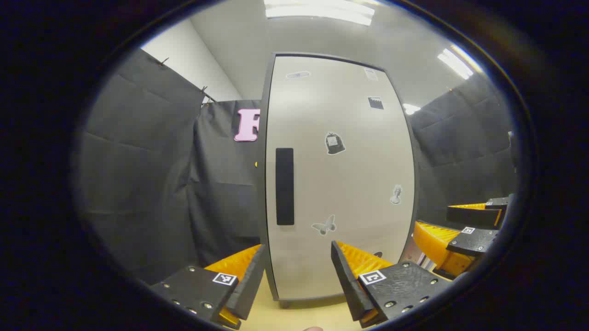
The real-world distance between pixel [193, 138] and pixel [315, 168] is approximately 106.2 cm.
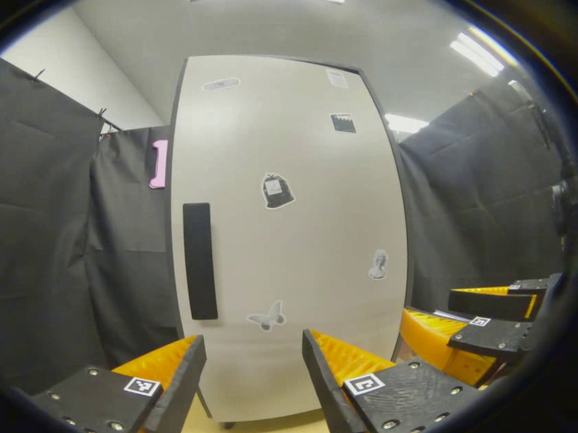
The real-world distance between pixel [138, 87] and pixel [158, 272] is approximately 274.6 cm.
